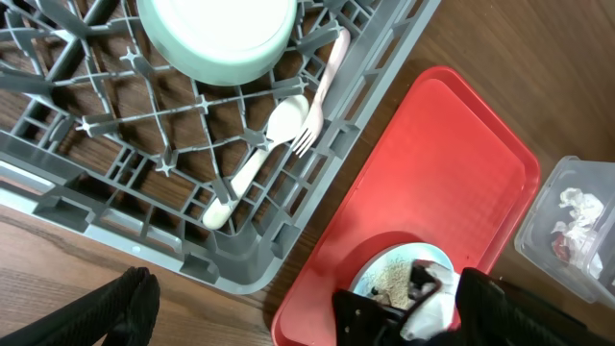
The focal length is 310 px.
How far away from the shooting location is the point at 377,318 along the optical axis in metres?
0.295

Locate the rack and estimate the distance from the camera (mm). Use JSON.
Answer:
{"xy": [114, 192], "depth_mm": 281}

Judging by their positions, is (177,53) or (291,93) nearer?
(177,53)

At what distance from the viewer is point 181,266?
226mm

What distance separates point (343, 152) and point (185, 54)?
0.138 m

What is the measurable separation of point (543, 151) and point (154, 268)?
0.580 metres

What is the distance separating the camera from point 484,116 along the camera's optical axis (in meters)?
0.427

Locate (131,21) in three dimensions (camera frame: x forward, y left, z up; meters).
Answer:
(0.256, 0.147, 0.126)

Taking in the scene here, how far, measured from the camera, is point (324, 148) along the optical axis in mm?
274

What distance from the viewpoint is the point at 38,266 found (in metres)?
0.281

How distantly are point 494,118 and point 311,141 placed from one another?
0.956ft

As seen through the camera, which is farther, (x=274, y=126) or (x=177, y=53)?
(x=274, y=126)

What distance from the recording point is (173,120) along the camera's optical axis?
0.296 m

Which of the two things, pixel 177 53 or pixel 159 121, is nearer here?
pixel 177 53

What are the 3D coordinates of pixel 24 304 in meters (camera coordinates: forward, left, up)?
(0.283, 0.260, -0.119)

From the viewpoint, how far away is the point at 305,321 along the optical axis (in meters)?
0.394

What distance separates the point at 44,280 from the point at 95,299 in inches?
11.71

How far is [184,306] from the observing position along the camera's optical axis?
0.337 meters
